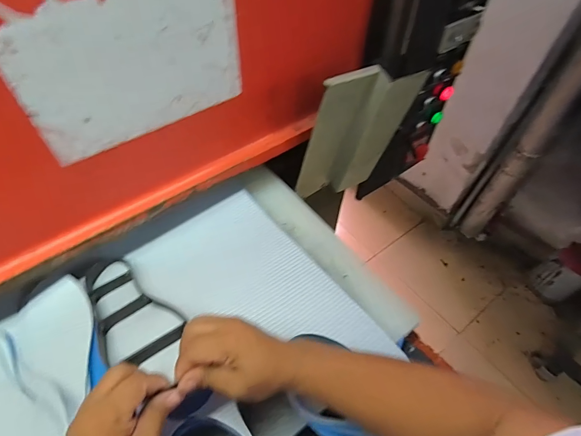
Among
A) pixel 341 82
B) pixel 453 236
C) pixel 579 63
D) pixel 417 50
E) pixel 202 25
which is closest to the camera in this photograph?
pixel 202 25

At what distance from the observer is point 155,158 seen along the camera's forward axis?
0.51 m

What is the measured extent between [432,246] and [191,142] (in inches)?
61.63

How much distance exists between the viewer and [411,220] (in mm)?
1991

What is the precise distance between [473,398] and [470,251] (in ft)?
5.77

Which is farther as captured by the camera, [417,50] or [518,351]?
[518,351]

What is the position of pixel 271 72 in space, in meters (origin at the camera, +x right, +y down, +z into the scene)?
(-0.031, -0.225, 0.521)

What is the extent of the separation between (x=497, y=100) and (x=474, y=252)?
2.849 ft

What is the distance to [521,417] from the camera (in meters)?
0.32

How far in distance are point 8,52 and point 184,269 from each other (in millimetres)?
332

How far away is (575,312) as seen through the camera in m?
1.56

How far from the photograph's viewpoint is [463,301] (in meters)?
1.66

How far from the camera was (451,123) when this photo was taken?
4.953ft

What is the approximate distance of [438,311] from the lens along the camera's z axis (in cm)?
163.0

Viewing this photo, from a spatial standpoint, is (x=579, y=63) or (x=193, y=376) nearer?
(x=193, y=376)

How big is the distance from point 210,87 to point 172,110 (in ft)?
0.20

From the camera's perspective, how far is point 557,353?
1.49 metres

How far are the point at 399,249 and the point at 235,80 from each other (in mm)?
1431

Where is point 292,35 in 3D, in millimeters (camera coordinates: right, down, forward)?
(2, -268, 495)

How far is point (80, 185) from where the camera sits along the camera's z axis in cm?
45.1

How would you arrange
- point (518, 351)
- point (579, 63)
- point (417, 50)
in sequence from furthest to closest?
point (518, 351)
point (579, 63)
point (417, 50)

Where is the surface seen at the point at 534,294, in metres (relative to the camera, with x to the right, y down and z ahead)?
(1.149, 0.360, 1.670)

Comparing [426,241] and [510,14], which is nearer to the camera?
[510,14]
